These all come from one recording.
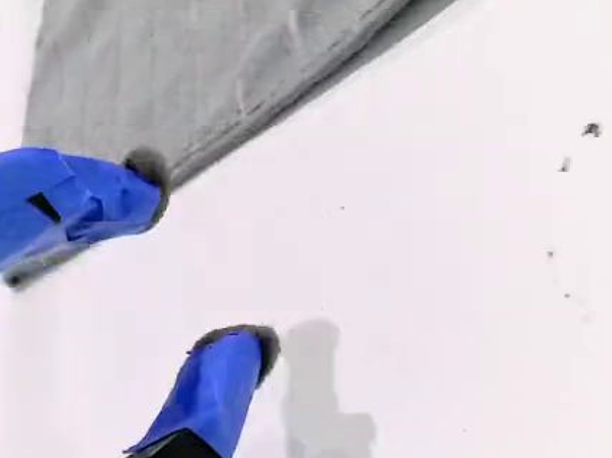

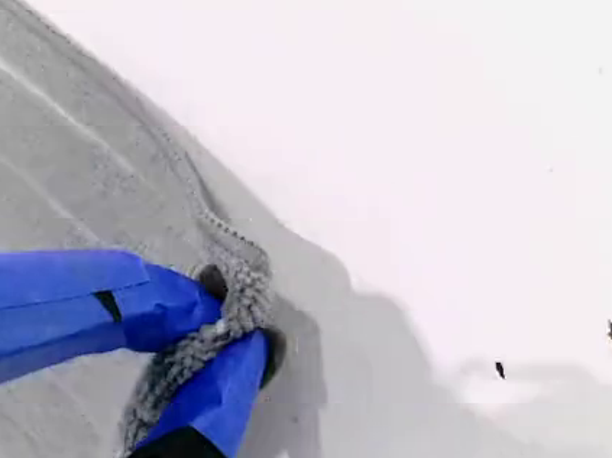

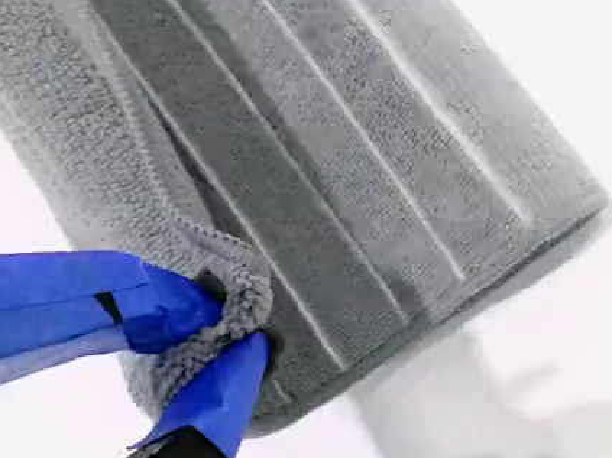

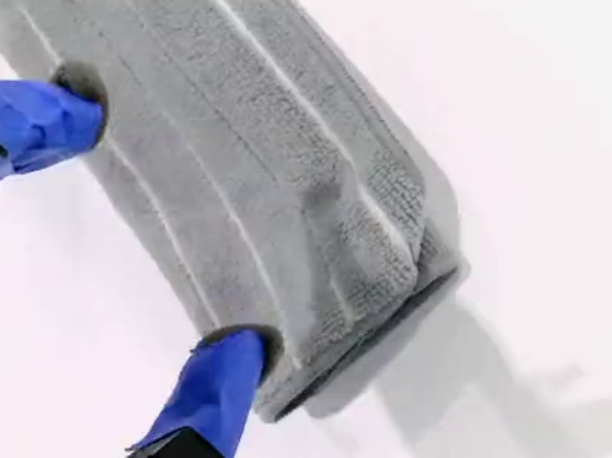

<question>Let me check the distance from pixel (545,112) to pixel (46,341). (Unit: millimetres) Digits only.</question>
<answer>269</answer>
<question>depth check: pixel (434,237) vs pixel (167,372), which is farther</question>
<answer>pixel (167,372)</answer>
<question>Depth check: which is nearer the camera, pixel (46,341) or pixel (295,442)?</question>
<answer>pixel (295,442)</answer>
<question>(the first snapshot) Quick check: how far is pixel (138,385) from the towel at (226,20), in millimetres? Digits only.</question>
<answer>133</answer>
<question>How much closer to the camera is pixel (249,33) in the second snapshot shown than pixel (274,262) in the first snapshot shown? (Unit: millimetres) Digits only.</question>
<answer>26</answer>
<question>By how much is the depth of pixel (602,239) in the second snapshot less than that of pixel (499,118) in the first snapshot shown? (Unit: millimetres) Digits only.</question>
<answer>22</answer>
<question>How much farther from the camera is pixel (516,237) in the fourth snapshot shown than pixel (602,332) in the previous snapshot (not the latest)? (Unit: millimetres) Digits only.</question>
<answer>27</answer>
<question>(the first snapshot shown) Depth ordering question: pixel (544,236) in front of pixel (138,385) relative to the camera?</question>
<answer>yep</answer>
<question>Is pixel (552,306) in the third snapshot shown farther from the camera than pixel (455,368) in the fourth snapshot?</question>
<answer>nope</answer>
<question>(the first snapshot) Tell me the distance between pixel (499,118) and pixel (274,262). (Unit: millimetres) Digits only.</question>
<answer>74</answer>
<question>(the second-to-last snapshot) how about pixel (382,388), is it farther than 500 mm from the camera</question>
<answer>nope</answer>
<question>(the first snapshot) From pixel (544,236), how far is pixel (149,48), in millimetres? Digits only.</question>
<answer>196</answer>
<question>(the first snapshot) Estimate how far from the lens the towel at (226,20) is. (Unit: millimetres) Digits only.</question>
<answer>243</answer>
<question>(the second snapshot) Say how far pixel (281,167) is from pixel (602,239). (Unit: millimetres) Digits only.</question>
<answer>76</answer>
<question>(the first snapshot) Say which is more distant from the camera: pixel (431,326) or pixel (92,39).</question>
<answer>pixel (92,39)</answer>
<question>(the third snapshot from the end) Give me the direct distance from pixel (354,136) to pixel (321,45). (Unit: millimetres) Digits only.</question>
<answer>23</answer>
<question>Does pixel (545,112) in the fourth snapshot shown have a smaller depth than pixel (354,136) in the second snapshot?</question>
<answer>nope</answer>
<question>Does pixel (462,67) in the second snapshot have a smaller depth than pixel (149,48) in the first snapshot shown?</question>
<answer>yep</answer>
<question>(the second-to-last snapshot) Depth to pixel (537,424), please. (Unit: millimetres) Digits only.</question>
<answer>190</answer>
